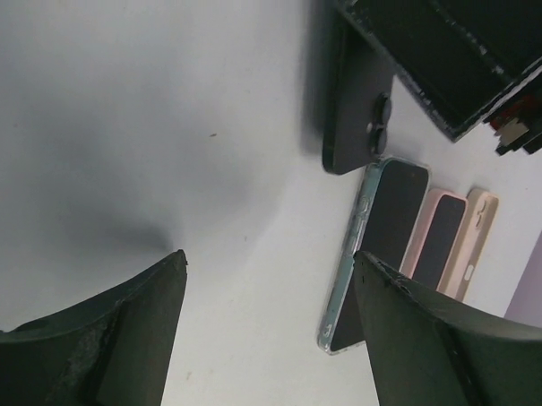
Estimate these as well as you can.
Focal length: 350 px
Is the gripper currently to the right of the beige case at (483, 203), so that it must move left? Nope
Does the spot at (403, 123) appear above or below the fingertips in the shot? Above
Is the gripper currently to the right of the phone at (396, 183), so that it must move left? Nope
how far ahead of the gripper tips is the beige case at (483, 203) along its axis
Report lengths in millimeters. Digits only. 183
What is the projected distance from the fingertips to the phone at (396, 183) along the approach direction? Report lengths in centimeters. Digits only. 9.2
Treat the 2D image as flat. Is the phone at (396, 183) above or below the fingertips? Above
